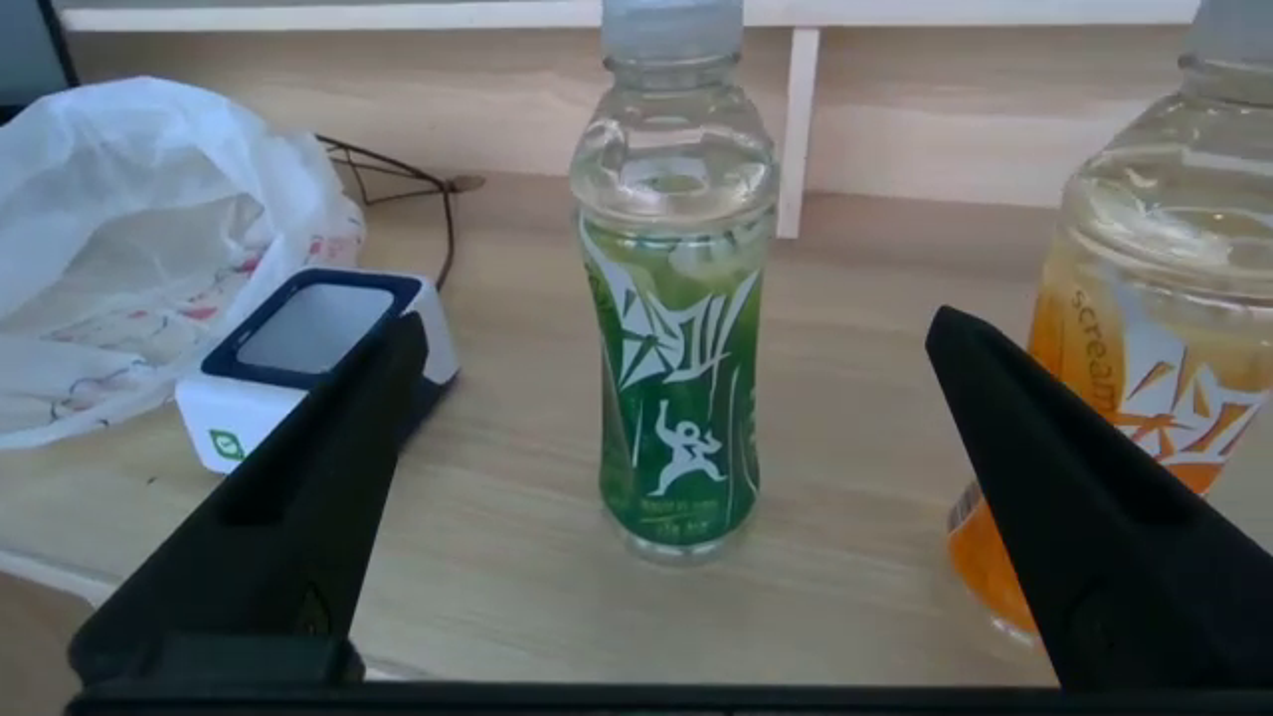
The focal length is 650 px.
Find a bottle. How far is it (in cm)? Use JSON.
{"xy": [673, 168], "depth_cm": 18.0}
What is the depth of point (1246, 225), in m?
0.146
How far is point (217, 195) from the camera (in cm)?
51.4
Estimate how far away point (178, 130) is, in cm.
48.0
